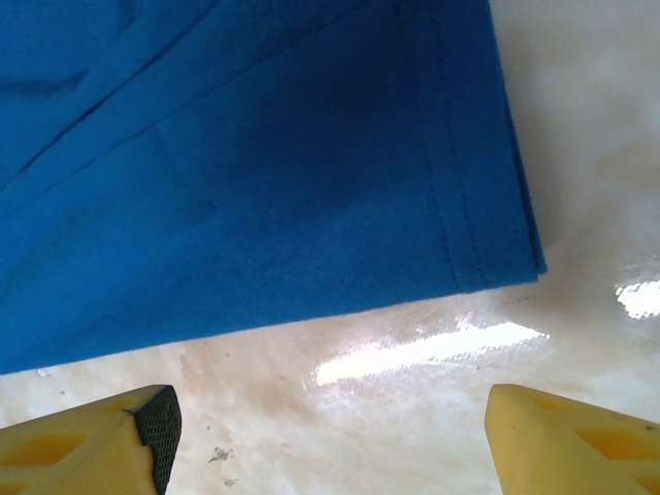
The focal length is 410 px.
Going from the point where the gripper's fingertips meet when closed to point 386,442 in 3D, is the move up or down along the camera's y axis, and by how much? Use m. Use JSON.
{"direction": "down", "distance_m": 0.032}

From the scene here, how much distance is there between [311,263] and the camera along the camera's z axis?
12.7 cm

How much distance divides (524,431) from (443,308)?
0.147ft

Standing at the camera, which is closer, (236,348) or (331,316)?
(331,316)

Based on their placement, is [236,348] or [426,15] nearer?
[426,15]

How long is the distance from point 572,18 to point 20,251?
22.2 centimetres

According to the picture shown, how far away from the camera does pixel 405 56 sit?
0.098 metres

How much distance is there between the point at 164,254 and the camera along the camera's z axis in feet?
0.489

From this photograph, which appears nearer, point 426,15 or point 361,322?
point 426,15

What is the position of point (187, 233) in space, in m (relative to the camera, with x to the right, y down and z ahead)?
(-0.050, -0.006, 0.142)

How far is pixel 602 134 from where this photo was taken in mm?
89

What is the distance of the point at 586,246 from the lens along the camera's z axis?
9.8 cm

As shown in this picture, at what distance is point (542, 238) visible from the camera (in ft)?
0.333

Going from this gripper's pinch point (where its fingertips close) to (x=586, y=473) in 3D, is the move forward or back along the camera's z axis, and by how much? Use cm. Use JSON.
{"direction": "back", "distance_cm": 3.4}

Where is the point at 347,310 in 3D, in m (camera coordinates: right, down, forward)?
(0.005, 0.019, 0.129)

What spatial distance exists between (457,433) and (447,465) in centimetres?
1.5

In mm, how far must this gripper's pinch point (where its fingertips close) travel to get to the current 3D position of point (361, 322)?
40

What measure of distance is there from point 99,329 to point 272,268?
104 mm

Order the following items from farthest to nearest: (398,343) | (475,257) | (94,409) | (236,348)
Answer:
(236,348) > (398,343) > (475,257) > (94,409)

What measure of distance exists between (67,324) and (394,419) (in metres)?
0.157

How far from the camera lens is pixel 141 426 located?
0.255ft

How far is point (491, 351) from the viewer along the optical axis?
11.7 centimetres

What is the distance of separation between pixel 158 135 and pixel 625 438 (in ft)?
0.473

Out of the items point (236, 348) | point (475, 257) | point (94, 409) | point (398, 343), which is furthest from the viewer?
point (236, 348)

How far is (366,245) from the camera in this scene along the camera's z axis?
0.384 feet

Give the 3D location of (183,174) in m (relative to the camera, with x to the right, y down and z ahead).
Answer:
(-0.049, -0.026, 0.134)

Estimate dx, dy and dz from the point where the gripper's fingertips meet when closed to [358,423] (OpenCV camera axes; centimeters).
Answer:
(0.9, 2.6, 5.2)
